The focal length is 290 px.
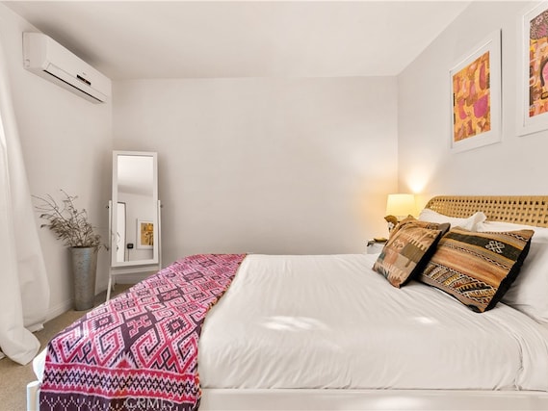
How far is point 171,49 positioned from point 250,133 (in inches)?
47.4

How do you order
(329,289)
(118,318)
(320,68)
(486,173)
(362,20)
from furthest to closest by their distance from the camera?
(320,68) > (362,20) > (486,173) > (329,289) > (118,318)

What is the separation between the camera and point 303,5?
2225 mm

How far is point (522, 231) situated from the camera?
129 cm

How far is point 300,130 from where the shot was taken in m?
3.54

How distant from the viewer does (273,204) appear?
3586 millimetres

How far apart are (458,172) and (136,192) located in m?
3.30

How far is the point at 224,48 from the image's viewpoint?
2.86m

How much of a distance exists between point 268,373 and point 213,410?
23 centimetres

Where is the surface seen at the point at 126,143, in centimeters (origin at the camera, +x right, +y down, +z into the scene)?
(-185, -77, 362)

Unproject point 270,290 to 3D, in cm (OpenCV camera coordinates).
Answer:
(-2, 46, 156)

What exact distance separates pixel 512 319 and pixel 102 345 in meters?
1.58

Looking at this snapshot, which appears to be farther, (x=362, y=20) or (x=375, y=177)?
(x=375, y=177)

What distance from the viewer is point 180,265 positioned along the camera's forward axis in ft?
6.98

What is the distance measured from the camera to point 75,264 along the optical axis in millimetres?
2839

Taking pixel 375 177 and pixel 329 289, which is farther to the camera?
pixel 375 177

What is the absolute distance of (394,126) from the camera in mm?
3498

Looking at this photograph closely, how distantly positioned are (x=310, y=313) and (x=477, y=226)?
3.88 ft

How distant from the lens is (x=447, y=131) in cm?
249

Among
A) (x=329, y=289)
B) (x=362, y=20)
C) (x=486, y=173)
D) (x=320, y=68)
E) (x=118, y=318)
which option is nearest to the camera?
(x=118, y=318)

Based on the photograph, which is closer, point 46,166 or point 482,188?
point 482,188

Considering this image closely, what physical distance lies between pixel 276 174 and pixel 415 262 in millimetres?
2229

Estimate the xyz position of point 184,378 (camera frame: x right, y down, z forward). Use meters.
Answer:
(-0.31, 0.60, 1.00)
